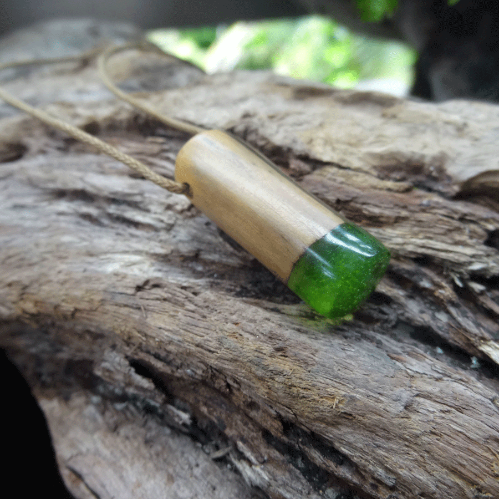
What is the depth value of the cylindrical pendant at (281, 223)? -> about 7.9 centimetres
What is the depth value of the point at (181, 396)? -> about 8.6 centimetres
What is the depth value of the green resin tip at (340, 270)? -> about 7.6 centimetres
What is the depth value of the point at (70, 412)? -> about 9.5 centimetres
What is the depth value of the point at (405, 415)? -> about 7.2 centimetres
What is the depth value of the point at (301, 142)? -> about 9.7 centimetres
